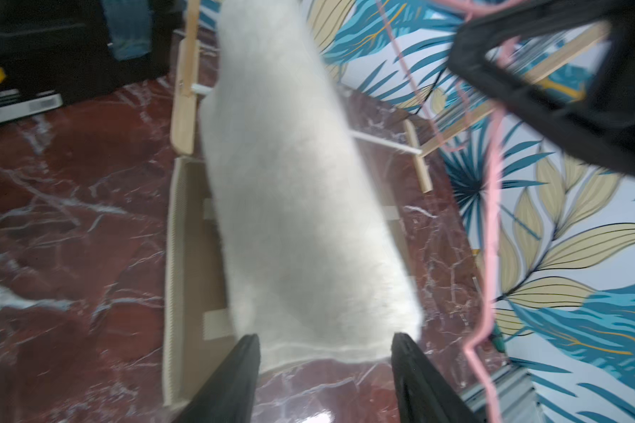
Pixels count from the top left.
### I need to point straight at the fabric at pixel (266, 151). How much left/right, how much up/down?
A) left 0.04 meters; down 0.04 meters
B) left 0.04 meters; up 0.04 meters
C) right 0.04 meters; up 0.04 meters
D) right 0.04 meters; down 0.04 meters
B)

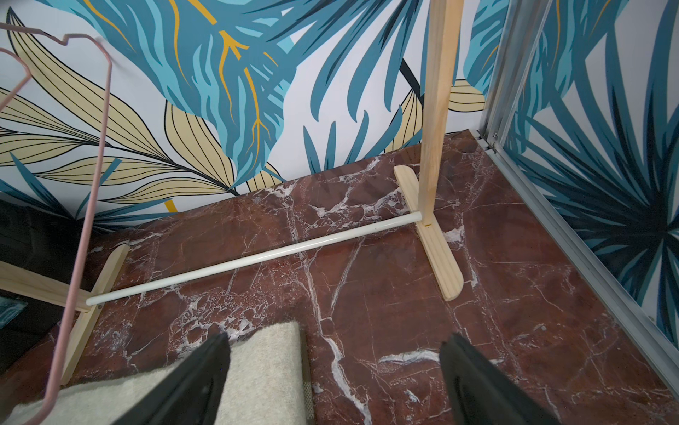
### I need to point straight at the fabric at pixel (262, 396). How much left/right, how much up/down?
A) left 0.08 meters; down 0.20 meters
B) right 0.08 meters; down 0.20 meters
C) left 0.08 meters; up 0.20 meters
D) right 0.08 meters; up 0.20 meters
A)

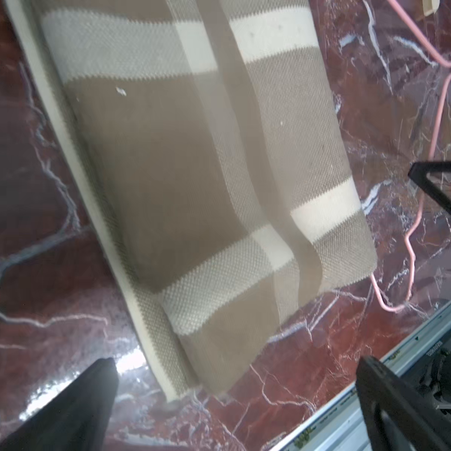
### I need to point straight at the thin brown strip at pixel (231, 64). How much left/right, how much up/down?
A) left 0.00 meters; up 0.10 meters
B) left 0.00 meters; down 0.10 meters
A)

